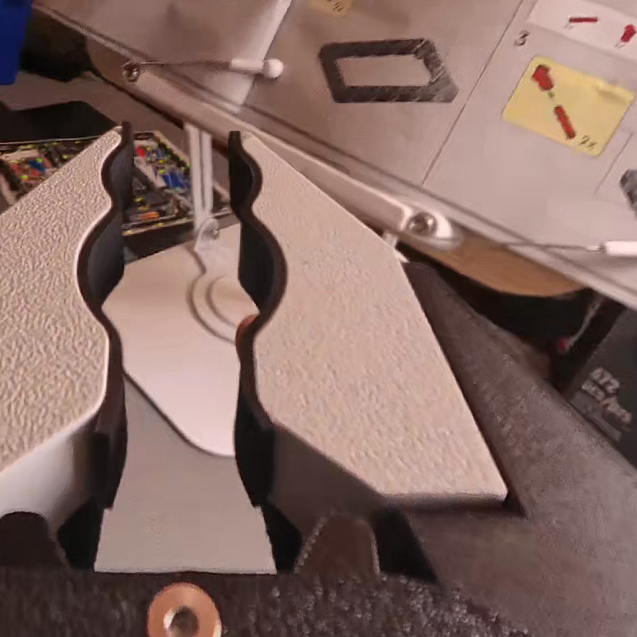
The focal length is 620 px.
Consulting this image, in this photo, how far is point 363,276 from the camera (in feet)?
0.31

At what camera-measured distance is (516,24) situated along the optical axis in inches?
10.89

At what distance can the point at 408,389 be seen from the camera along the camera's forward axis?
0.266 ft

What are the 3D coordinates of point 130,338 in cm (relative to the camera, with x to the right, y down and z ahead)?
(-12.6, 1.2, 40.1)

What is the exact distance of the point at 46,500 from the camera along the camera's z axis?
2.70 inches

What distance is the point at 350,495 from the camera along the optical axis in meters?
0.07

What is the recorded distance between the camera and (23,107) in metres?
0.59

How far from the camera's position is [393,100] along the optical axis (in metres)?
0.29

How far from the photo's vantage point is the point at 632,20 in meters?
0.27

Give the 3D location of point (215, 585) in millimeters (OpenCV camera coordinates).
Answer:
(-9, 22, 57)

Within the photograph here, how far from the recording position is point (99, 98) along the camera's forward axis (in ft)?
2.15

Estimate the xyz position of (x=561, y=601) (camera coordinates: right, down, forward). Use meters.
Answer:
(0.020, 0.023, 0.067)
